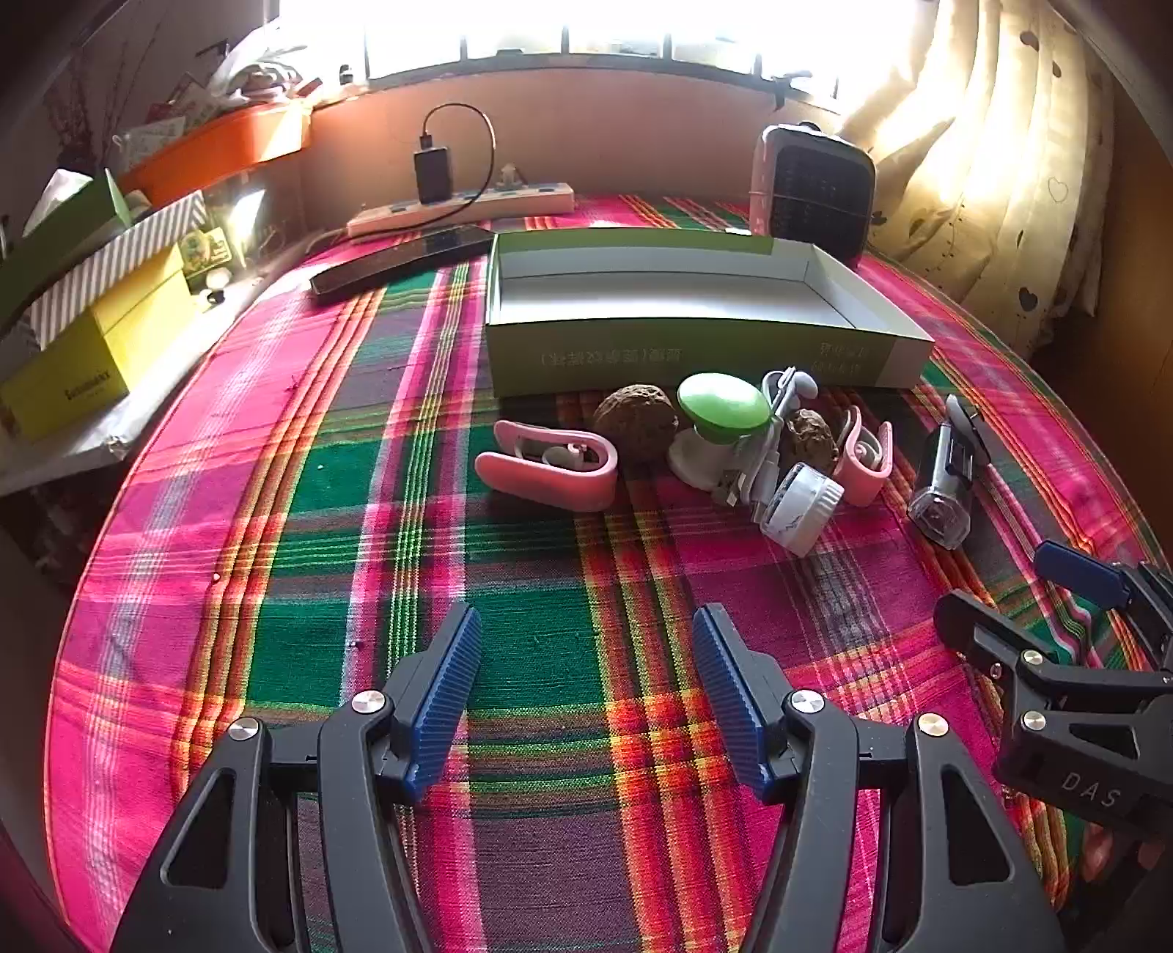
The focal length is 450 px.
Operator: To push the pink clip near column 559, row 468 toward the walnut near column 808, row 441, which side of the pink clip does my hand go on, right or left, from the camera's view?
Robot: Left.
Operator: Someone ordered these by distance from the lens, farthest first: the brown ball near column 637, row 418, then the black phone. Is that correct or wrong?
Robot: Wrong.
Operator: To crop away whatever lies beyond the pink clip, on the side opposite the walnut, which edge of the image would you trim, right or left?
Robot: Left.
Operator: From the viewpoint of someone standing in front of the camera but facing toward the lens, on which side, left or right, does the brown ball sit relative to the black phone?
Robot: Left.
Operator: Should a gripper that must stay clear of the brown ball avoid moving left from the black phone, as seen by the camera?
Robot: No.
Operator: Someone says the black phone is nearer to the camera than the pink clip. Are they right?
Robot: No.
